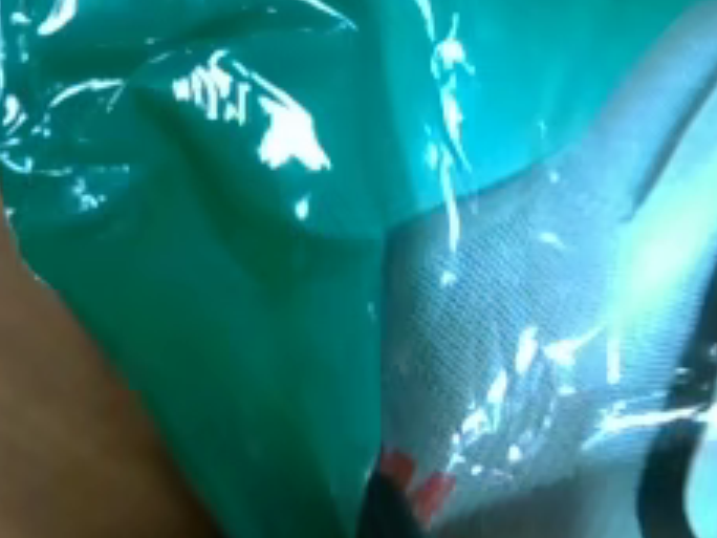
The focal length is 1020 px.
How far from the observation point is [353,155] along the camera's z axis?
12.7 cm

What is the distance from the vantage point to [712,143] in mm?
150

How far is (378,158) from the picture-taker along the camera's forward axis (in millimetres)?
128

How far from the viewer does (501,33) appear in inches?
5.18

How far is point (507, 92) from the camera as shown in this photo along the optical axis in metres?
0.13

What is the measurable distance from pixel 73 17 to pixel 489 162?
5.6 cm

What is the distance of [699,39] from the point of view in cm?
14.5

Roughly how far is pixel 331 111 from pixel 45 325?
0.138ft

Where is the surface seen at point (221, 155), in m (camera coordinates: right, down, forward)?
(-0.016, -0.014, 0.121)

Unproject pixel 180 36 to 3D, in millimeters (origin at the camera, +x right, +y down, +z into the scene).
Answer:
(-21, -27, 116)

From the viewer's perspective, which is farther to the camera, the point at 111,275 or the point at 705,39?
the point at 705,39

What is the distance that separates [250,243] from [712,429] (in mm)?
83

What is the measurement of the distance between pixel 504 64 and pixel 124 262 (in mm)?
55

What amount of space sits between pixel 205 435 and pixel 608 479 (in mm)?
65

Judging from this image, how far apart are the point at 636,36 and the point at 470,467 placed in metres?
0.06

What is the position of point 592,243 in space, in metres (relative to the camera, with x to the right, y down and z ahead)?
(0.033, -0.004, 0.145)

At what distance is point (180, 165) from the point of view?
0.12 m

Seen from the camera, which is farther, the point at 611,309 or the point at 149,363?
the point at 611,309

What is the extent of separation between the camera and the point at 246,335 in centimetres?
12.5

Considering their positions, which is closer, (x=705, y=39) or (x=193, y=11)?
(x=193, y=11)

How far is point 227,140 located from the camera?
0.397 ft
